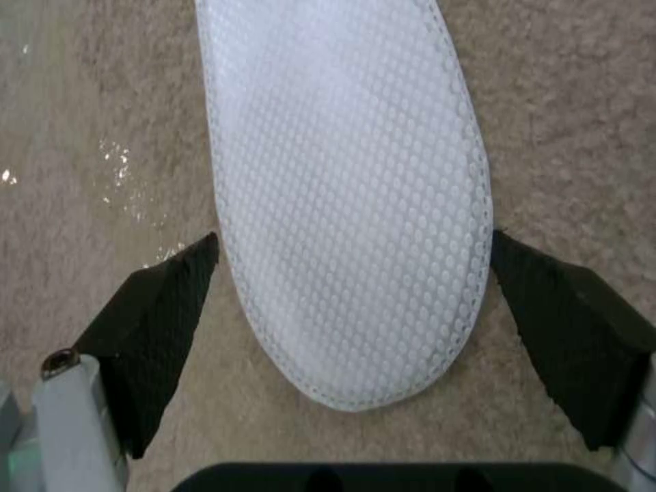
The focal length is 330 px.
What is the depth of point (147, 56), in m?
0.188
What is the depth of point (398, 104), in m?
0.129
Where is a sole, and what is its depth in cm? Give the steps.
Location: (348, 190)
Opposite edges: (217, 211), (489, 183)
Span in the image = √((489 − 217)² + (211 − 183)²) = 273 px
Actual span ≈ 11.6 cm
Distance = focal length × actual span ÷ span in the image = 330 × 11.6 ÷ 273 = 14.0 cm
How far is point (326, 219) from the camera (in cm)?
13.8
